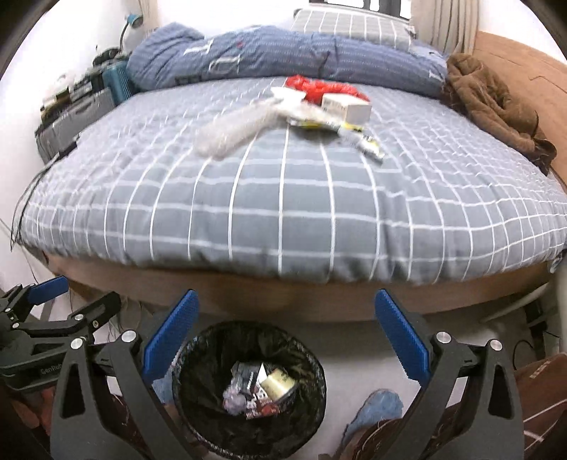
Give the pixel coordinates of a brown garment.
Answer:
(496,106)

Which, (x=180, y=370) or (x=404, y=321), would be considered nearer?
(x=404, y=321)

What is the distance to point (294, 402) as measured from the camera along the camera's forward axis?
0.39 m

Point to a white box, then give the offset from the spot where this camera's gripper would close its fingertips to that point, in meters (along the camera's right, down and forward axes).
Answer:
(347,106), offset (0.101, -0.253, 0.197)

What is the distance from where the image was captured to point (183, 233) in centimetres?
20.8

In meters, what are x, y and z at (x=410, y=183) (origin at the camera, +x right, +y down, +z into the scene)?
(0.152, -0.059, 0.237)

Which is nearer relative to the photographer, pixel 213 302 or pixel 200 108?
pixel 213 302

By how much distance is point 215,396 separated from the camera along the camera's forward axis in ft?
1.25

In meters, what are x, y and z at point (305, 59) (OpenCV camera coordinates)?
(0.068, -0.688, 0.676)

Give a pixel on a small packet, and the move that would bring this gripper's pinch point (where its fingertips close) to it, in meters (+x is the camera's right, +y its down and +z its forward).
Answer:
[369, 143], offset (0.105, -0.150, 0.127)

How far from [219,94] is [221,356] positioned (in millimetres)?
722

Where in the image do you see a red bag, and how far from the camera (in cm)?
(319, 86), 40.1 cm

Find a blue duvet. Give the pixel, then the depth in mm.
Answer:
(284,57), 674 mm

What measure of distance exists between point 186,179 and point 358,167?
0.20m

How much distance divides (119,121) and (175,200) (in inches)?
24.64

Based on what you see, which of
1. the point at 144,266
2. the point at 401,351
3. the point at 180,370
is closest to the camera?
the point at 401,351

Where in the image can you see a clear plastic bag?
[233,130]

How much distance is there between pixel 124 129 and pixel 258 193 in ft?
1.68

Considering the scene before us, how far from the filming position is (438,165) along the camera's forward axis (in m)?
0.28

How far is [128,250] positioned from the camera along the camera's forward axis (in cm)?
21.3

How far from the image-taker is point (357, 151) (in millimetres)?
266

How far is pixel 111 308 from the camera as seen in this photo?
0.11 metres

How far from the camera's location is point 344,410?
1.424 feet
